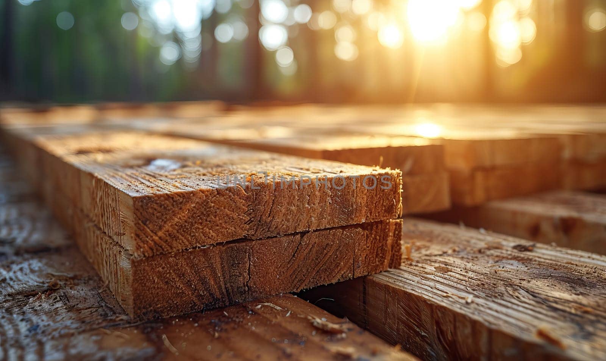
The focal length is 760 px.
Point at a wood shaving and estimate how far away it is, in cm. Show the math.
Location: (330, 325)
Opposite edges: (307, 317), (351, 329)
Size in the image = sqrt((351 - 307)**2 + (329 - 317)**2) = 46 px
Physical size ~ 2.2 cm
Depth = focal length * physical size / size in the image = 760 * 2.2 / 46 = 36.3 cm
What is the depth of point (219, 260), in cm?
37.8
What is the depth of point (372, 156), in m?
0.529
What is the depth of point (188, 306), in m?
0.377
